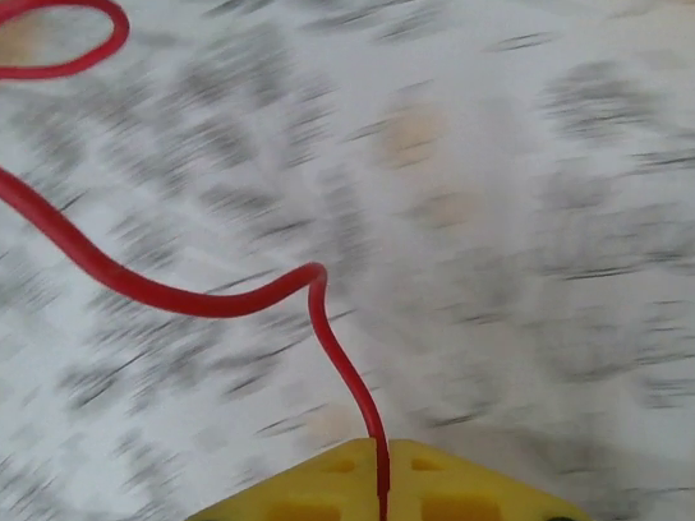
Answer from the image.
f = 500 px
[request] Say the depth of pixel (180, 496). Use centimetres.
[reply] 11.8 cm from the camera.
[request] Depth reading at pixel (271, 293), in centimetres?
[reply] It's about 10.8 cm away.
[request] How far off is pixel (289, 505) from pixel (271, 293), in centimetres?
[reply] I get 4.7 cm.
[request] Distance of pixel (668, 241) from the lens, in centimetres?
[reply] Pixel (668, 241) sits about 9.6 cm away.
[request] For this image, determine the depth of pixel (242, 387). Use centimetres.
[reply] It's roughly 11.6 cm from the lens.
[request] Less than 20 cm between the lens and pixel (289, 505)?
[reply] Yes
